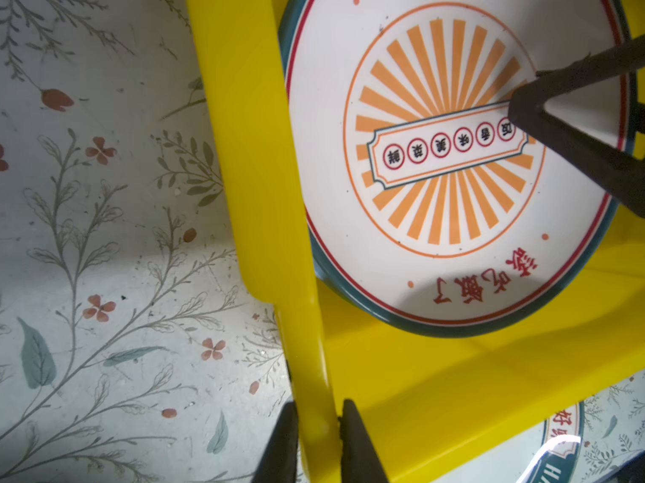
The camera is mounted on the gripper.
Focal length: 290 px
closer to TCP (the yellow plastic bin located at column 445, row 396/the lettered plate located at column 457, row 221) = yellow plastic bin
